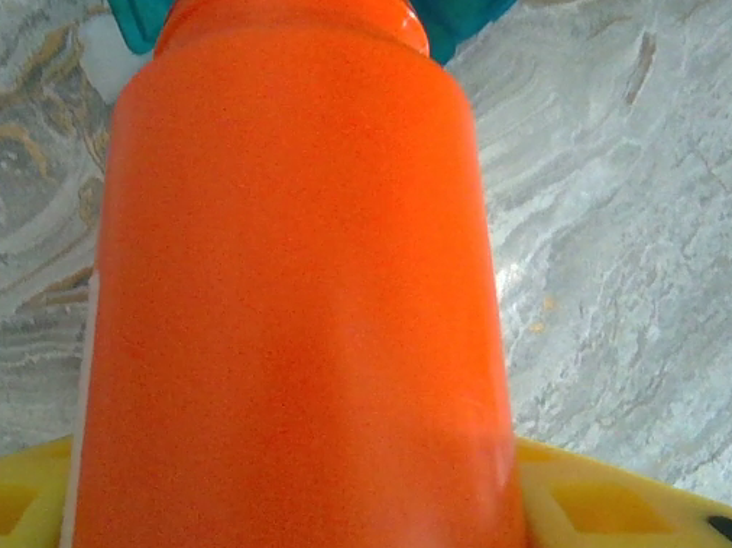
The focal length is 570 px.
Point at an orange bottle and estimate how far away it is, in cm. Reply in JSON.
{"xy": [297, 430], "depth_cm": 5.4}
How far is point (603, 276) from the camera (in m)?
0.162
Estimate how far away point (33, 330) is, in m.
0.121
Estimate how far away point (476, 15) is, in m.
0.125
